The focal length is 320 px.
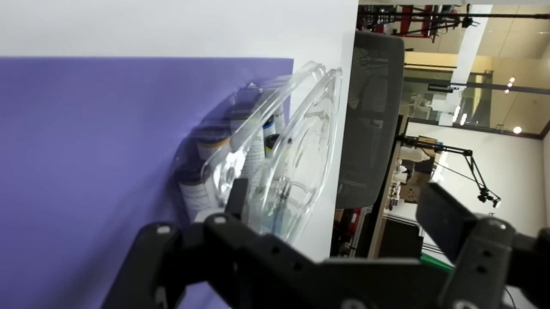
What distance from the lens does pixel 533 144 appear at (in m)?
4.725

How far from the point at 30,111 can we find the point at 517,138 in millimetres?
6079

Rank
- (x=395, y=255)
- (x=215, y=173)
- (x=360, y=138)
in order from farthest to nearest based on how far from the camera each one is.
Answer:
(x=395, y=255)
(x=360, y=138)
(x=215, y=173)

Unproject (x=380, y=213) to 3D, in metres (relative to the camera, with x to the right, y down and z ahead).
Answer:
(0.570, 0.315, 1.726)

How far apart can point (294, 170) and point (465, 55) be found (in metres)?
4.860

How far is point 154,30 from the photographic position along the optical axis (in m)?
0.176

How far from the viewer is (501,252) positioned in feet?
0.304

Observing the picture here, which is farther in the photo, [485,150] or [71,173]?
[485,150]

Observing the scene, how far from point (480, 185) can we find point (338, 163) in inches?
68.65

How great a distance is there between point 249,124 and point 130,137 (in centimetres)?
7.7

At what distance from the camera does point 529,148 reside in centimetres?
470.7

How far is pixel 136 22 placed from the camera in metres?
0.165

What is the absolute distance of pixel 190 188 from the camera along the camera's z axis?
21.3 centimetres

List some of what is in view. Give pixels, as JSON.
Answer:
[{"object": "lid", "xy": [306, 157]}]

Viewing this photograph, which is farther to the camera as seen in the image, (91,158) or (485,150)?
(485,150)

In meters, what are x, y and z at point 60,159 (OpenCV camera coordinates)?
(-0.098, 0.002, 0.143)

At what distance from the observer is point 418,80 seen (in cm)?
495.5

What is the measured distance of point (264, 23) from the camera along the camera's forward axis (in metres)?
0.286
